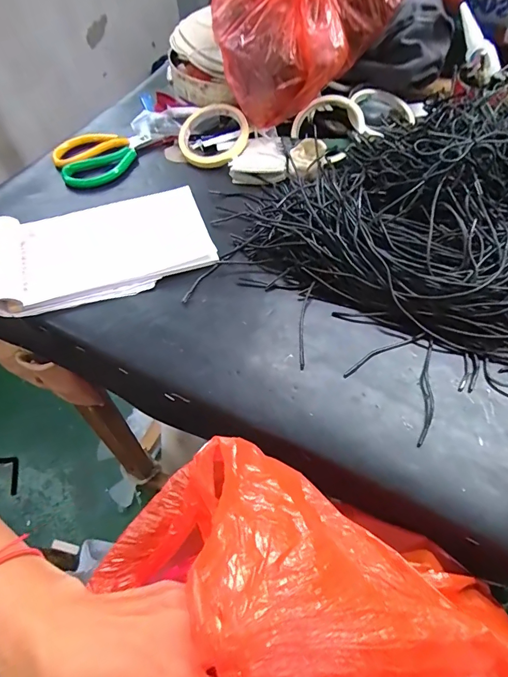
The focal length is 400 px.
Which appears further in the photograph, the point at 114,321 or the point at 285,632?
the point at 114,321

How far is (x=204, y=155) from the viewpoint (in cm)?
53.1

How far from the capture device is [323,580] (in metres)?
0.204

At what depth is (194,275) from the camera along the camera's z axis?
1.398 ft

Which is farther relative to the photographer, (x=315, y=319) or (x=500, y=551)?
(x=315, y=319)

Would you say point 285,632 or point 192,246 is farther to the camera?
point 192,246

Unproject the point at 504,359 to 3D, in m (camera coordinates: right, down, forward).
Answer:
(0.227, 0.019, 0.366)

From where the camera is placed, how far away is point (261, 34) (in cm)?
46.1

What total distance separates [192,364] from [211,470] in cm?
15.3

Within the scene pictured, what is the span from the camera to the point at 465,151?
38.0 cm

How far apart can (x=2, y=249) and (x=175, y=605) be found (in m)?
0.397

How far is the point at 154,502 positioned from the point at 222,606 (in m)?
0.127

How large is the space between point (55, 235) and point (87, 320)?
135 mm

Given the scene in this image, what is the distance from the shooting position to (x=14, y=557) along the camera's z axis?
0.225 m

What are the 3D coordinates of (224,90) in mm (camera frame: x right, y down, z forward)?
(-39, -333, 543)

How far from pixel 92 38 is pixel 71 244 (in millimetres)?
1251

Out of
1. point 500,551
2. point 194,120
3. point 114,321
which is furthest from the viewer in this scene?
point 194,120

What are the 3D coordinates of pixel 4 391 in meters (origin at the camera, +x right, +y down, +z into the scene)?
(-0.724, 0.154, 1.173)

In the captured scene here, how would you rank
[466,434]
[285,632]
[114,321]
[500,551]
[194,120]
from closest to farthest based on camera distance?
[285,632] → [500,551] → [466,434] → [114,321] → [194,120]

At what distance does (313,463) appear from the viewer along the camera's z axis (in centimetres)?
32.4

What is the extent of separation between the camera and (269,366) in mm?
363

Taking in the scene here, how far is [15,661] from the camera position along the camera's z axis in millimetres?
188

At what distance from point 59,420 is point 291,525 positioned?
1.040 metres
